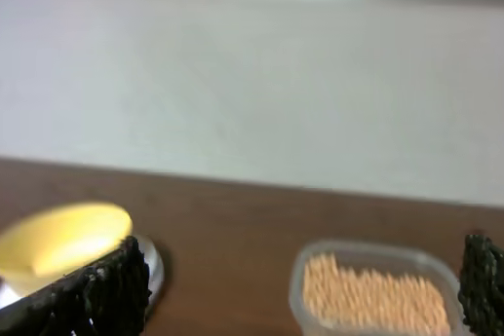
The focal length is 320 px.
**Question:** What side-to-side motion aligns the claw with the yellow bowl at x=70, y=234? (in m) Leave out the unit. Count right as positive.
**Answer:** -0.265

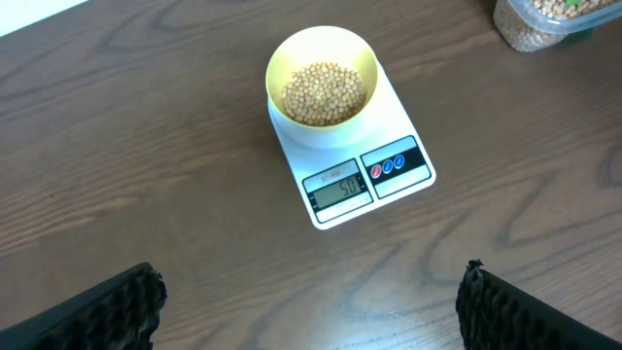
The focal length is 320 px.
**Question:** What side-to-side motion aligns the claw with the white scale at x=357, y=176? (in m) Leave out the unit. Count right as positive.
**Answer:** 0.050

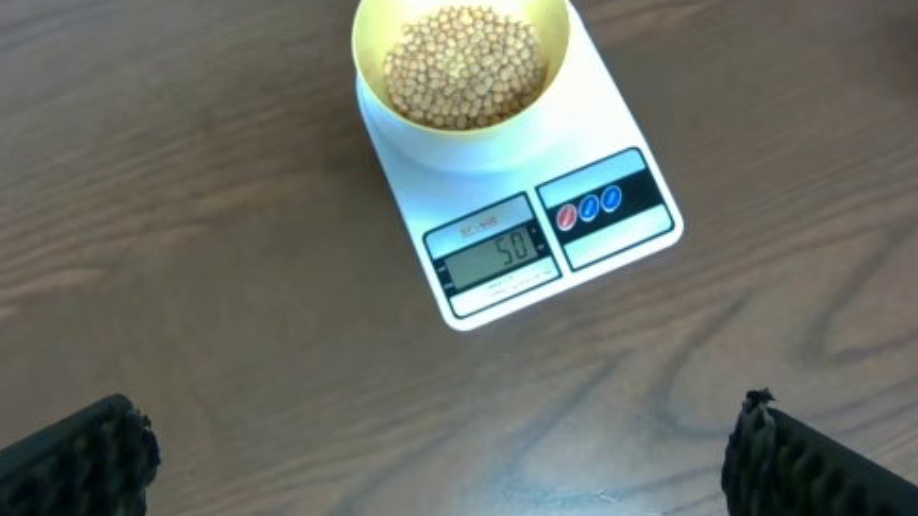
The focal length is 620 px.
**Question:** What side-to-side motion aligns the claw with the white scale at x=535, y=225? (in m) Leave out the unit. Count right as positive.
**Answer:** 0.054

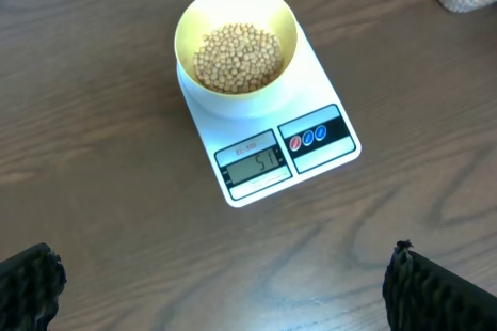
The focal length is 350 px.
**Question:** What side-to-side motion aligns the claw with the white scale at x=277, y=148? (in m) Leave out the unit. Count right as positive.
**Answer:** 0.054

